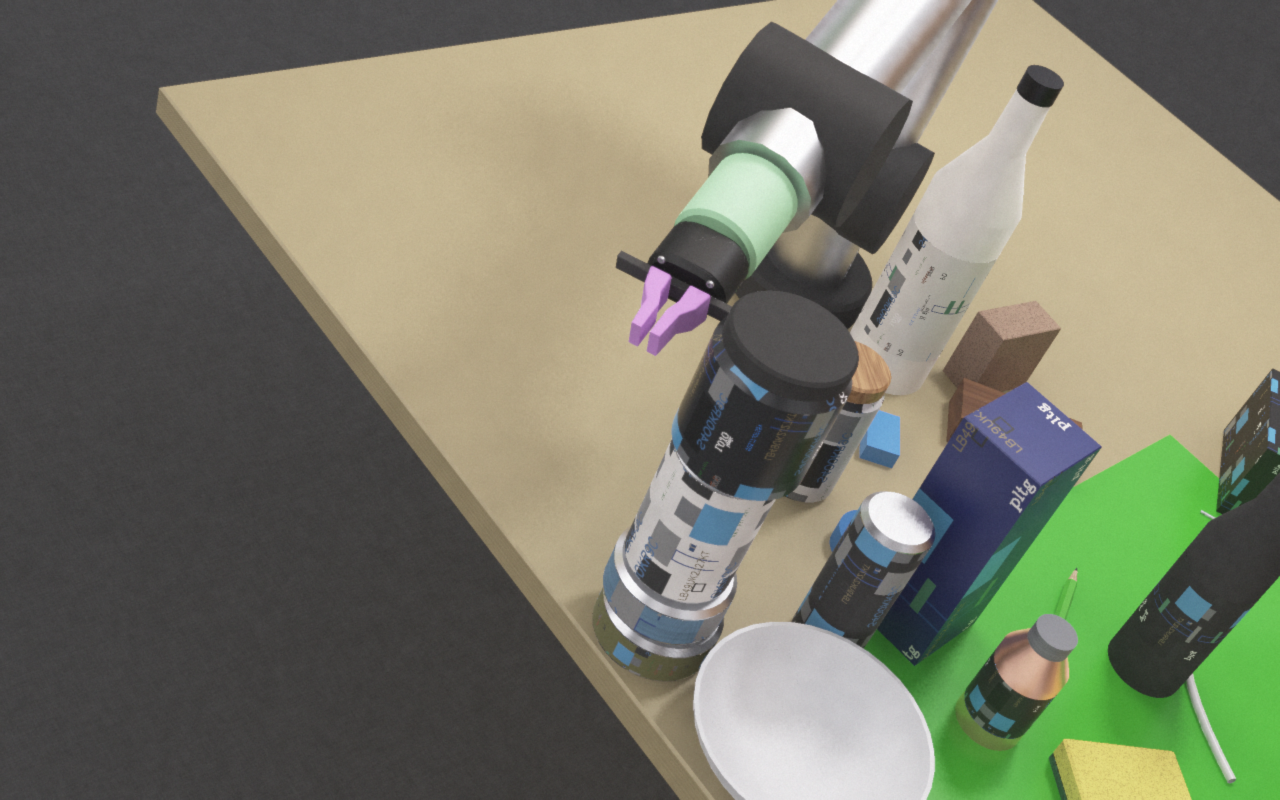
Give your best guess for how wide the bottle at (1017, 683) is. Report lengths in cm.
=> 4.9 cm
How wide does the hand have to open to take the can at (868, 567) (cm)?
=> 5.1 cm
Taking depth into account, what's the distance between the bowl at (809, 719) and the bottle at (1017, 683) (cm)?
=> 14.0 cm
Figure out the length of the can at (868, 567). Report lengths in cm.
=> 10.8 cm
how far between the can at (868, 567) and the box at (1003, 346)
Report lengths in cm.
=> 37.3 cm
